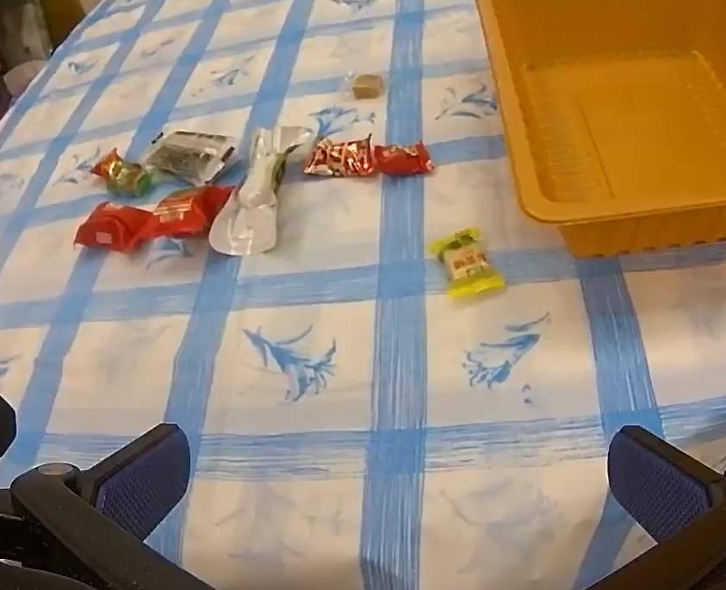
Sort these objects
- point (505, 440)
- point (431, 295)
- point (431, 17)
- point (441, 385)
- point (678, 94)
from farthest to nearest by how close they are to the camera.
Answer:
point (431, 17) > point (678, 94) > point (431, 295) > point (441, 385) > point (505, 440)

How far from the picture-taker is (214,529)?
0.308m

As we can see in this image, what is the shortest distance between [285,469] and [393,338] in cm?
9.4

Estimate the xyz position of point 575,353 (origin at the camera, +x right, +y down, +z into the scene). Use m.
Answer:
(0.111, 0.031, 0.325)

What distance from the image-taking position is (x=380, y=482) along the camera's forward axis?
1.006 feet

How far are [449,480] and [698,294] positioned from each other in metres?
0.174

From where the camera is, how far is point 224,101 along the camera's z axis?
0.566 meters

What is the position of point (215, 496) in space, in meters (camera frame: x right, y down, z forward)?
(-0.077, 0.105, 0.320)

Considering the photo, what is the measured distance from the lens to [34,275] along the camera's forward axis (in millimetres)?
474

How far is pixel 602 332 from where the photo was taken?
1.080 ft

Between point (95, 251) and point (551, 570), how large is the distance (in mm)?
391

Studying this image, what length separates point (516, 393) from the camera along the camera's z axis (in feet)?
1.050

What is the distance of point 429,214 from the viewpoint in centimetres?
41.4

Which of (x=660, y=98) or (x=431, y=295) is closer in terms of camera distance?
(x=431, y=295)

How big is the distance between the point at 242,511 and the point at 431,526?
0.096 meters

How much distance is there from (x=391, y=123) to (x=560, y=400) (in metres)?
0.267

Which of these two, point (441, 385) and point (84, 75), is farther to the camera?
point (84, 75)

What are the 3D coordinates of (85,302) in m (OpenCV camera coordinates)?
(-0.201, 0.007, 0.437)

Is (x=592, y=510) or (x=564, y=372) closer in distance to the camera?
(x=592, y=510)

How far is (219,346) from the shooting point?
383 millimetres

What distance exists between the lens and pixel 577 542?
0.279 metres

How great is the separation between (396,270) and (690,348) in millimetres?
177

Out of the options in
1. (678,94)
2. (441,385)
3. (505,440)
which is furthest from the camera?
(678,94)
